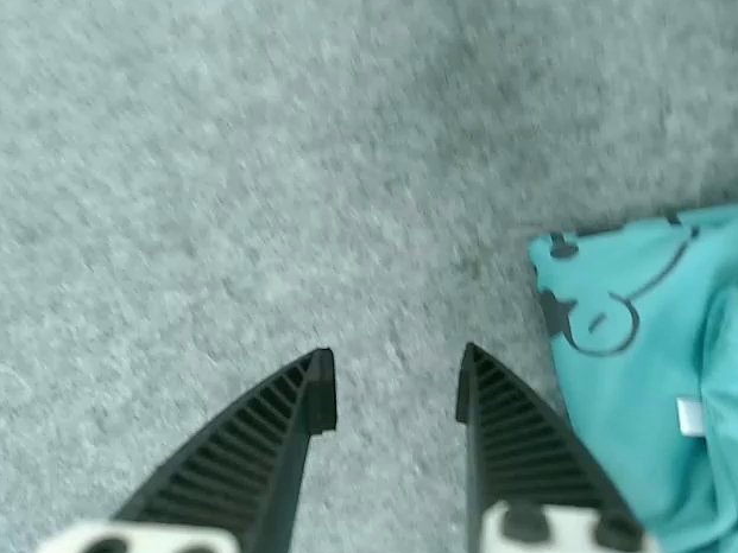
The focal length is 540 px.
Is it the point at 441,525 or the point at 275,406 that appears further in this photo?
the point at 441,525

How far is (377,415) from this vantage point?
9.90 inches

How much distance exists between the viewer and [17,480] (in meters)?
0.27

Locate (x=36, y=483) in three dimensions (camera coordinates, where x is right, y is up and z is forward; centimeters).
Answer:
(-16.5, -10.3, 26.7)

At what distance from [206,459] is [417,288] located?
6.06 inches

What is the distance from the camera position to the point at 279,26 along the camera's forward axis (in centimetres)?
20.6

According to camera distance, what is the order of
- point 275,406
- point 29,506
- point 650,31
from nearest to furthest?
point 275,406, point 650,31, point 29,506

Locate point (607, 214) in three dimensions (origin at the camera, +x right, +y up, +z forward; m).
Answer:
(0.097, 0.025, 0.222)

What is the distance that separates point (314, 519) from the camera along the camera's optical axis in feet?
0.86

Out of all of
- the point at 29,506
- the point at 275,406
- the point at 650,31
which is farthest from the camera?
the point at 29,506

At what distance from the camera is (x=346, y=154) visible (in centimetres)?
22.3

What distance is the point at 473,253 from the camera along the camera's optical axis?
23.3 centimetres

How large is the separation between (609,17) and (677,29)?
2.5 centimetres

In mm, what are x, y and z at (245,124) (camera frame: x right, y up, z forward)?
(-51, 63, 221)

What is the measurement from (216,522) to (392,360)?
168 millimetres

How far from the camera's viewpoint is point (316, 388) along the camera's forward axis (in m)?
0.12

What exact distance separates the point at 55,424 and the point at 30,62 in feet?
0.54

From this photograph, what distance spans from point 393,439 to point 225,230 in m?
0.12

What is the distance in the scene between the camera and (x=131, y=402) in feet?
0.84

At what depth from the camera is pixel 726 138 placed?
209 millimetres

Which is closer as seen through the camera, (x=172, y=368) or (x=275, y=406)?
(x=275, y=406)

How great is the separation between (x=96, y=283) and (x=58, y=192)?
4.2 cm
